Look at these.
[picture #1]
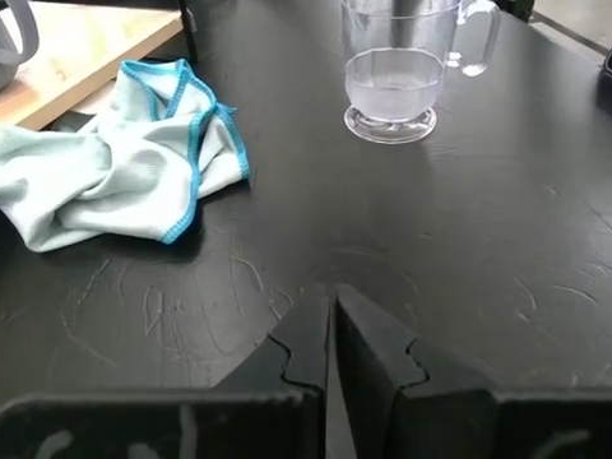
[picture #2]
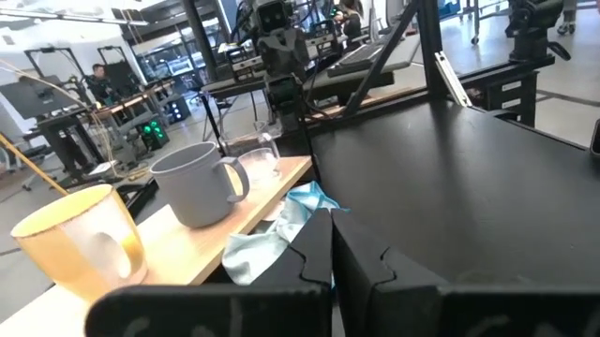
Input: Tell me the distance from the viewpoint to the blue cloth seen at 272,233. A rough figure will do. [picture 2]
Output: 376 millimetres
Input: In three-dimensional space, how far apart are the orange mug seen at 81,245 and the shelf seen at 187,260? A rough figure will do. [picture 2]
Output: 105 millimetres
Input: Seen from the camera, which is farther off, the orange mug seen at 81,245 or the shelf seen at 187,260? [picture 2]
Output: the shelf
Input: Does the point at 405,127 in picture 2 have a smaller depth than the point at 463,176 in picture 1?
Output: no
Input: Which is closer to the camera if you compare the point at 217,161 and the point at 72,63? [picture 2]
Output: the point at 217,161
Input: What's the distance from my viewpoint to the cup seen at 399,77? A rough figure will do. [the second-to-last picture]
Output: 262 millimetres
